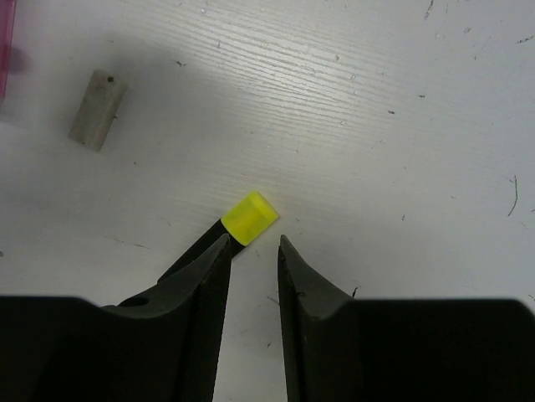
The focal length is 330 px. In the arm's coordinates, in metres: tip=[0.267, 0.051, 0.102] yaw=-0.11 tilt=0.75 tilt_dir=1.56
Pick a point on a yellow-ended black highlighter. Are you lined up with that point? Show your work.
Yellow-ended black highlighter: pixel (252, 217)
Where the gripper would land, going straight down: (269, 213)
Error right in the image ≈ -0.012 m
Error up in the image ≈ -0.003 m
Image right, in the arm's axes = (cos(yaw), sin(yaw)) = (cos(-0.11), sin(-0.11)) = (0.994, -0.110)
Image up, in the arm's axes = (-sin(yaw), cos(yaw)) = (0.110, 0.994)
Move = error right · image right + error up · image up = -0.012 · (0.994, -0.110) + (-0.003) · (0.110, 0.994) = (-0.012, -0.002) m
Target = tip + move = (0.267, 0.051) + (-0.012, -0.002) = (0.255, 0.049) m
Distance to move = √((-0.012)² + (-0.002)²) = 0.012 m
Lined up (within 0.02 m)? 0.012 < 0.02, so yes
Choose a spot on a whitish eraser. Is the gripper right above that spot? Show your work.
Whitish eraser: pixel (104, 92)
Where the gripper would land, going straight down: (269, 213)
Error right in the image ≈ -0.115 m
Error up in the image ≈ 0.083 m
Image right, in the arm's axes = (cos(yaw), sin(yaw)) = (cos(-0.11), sin(-0.11)) = (0.994, -0.110)
Image up, in the arm's axes = (-sin(yaw), cos(yaw)) = (0.110, 0.994)
Move = error right · image right + error up · image up = -0.115 · (0.994, -0.110) + 0.083 · (0.110, 0.994) = (-0.105, 0.095) m
Target = tip + move = (0.267, 0.051) + (-0.105, 0.095) = (0.162, 0.146) m
Distance to move = √((-0.105)² + 0.095²) = 0.142 m
Lined up (within 0.02 m)? 0.142 ≥ 0.02, so no
